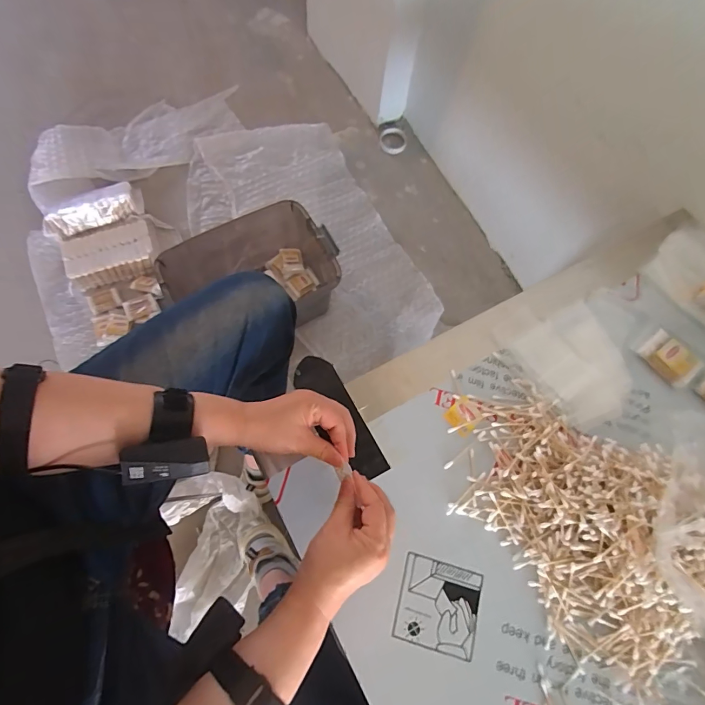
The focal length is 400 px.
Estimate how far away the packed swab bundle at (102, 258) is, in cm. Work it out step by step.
Endpoints: (64, 269), (157, 241)
Actual size ~ 25.1 cm
Apparent size = sqrt((157 - 64)**2 + (269 - 241)**2) = 97 px
Distance from the camera = focal length * actual size / apparent size = 400 * 25.1 / 97 = 103.5 cm
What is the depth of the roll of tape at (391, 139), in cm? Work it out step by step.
Endpoints: (392, 127), (392, 155)
Actual size ~ 9.1 cm
Apparent size = 155 - 127 = 28 px
Distance from the camera = focal length * actual size / apparent size = 400 * 9.1 / 28 = 130.0 cm
